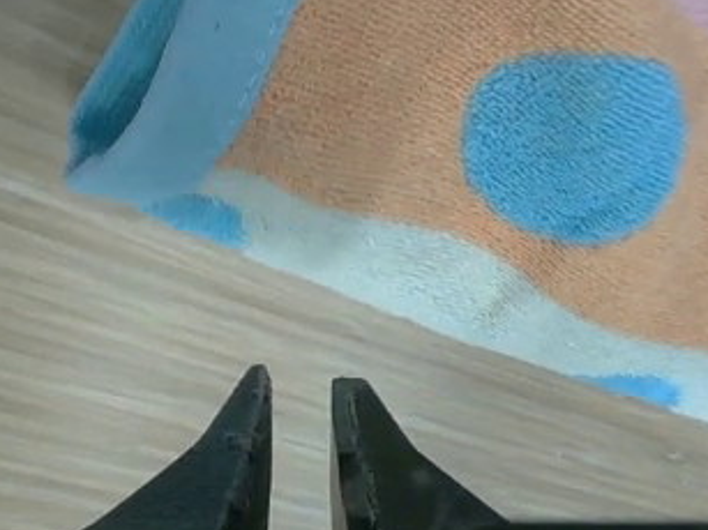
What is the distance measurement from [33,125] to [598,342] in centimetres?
13.3

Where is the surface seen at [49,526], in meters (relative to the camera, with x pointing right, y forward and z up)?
(-0.086, 0.251, -0.074)

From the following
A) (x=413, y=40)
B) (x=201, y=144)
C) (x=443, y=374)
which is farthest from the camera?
(x=443, y=374)

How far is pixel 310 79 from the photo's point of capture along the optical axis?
0.506 feet

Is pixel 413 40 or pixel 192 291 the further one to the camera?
pixel 192 291

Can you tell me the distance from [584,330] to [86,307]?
111mm

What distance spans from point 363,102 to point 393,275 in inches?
1.65

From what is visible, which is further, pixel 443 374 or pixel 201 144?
pixel 443 374

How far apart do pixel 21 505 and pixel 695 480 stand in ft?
0.704

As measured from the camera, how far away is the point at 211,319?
0.202m

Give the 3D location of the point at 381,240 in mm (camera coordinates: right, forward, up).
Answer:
(5, 180, 5)

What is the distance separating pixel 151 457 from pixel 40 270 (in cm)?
7.4

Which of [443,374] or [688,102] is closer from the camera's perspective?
[688,102]

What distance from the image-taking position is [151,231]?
181mm

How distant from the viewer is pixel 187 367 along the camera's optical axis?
213 mm

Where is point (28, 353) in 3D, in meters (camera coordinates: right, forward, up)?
(-0.073, 0.199, -0.020)

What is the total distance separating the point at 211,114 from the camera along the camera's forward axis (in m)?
0.127

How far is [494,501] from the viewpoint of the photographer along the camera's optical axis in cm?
28.9

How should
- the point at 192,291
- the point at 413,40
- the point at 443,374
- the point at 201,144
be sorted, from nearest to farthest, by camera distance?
the point at 201,144 < the point at 413,40 < the point at 192,291 < the point at 443,374

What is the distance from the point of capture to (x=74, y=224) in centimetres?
17.6

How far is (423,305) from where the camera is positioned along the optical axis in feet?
0.639

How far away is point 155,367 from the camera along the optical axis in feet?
0.691
